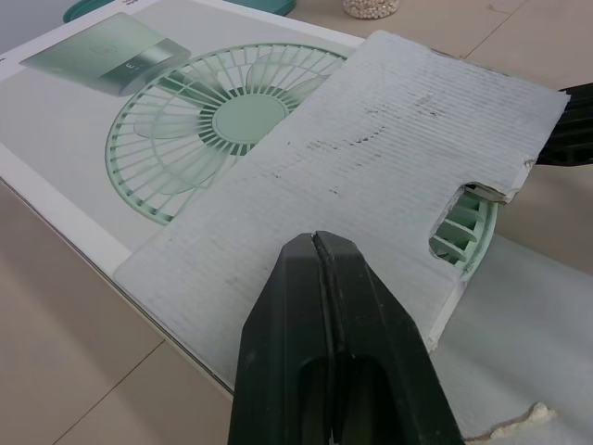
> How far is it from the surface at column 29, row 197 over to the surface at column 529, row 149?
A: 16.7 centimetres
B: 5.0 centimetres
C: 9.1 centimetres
A
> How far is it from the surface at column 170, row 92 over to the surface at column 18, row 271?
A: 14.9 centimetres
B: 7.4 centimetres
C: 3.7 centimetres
A
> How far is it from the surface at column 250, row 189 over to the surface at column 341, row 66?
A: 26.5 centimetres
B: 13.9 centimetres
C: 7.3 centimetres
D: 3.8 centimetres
C
